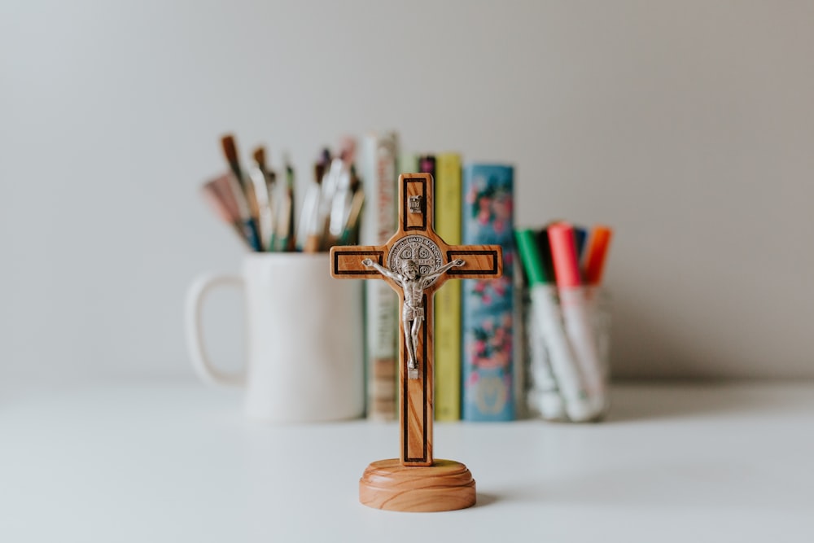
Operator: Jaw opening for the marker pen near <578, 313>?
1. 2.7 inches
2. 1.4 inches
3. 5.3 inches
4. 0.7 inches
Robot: 4
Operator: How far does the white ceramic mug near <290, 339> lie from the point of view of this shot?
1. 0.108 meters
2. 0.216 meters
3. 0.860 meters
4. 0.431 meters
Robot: 3
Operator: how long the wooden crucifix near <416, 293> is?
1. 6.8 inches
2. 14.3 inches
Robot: 1
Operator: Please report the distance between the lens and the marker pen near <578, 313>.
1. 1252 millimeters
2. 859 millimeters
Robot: 2
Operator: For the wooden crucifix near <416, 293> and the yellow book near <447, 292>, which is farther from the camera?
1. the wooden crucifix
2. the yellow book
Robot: 2
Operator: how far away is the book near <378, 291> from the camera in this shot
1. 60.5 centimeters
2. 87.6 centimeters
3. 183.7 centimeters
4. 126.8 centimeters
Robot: 2
